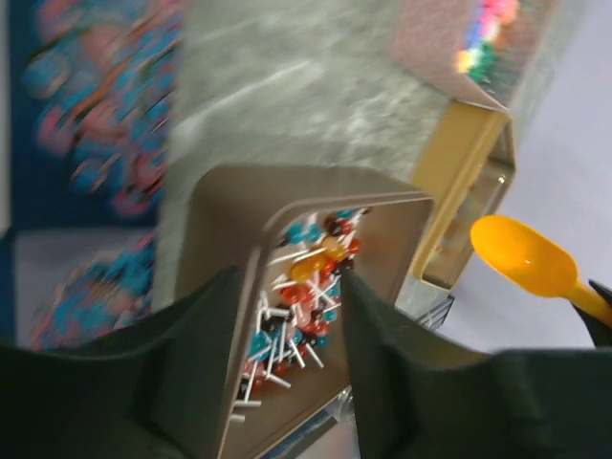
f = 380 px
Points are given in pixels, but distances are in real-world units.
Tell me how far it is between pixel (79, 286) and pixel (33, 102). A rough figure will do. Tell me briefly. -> Straight-line distance, pixel (79, 286) to pixel (33, 102): 8 cm.
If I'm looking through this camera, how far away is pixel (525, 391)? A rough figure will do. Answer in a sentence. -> Pixel (525, 391) has a depth from the camera of 3 cm.
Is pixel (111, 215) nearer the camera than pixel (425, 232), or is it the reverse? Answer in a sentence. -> Out of pixel (111, 215) and pixel (425, 232), closest to the camera is pixel (111, 215).
